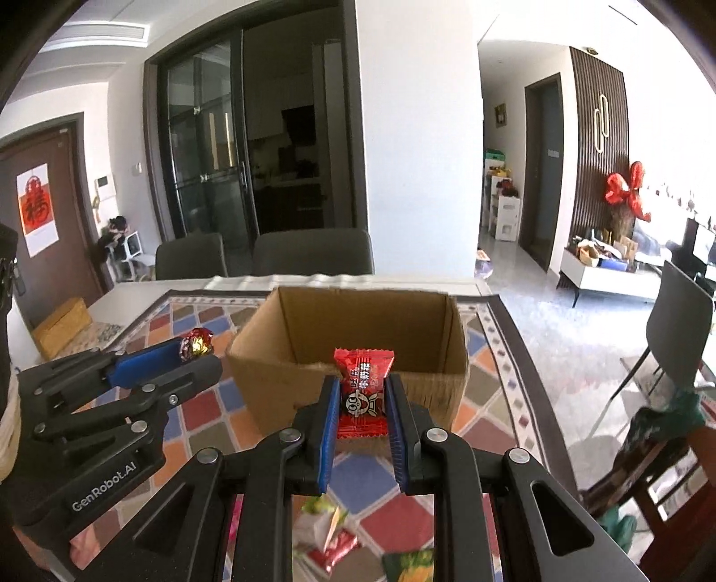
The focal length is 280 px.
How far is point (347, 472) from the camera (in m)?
0.282
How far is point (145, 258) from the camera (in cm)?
162.9
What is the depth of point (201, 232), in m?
1.714
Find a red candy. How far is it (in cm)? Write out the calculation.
Position in the image: (362, 390)
Endpoints: (364, 348), (364, 437)
Apparent size = 437 - 348 = 89 px
Real size ≈ 4.0 cm
Distance from the camera = focal length · real size / apparent size = 280 · 4.0 / 89 = 12.6 cm
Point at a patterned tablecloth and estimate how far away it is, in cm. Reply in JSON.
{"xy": [215, 403], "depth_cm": 37.2}
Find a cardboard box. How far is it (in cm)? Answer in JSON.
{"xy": [358, 323], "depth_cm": 36.4}
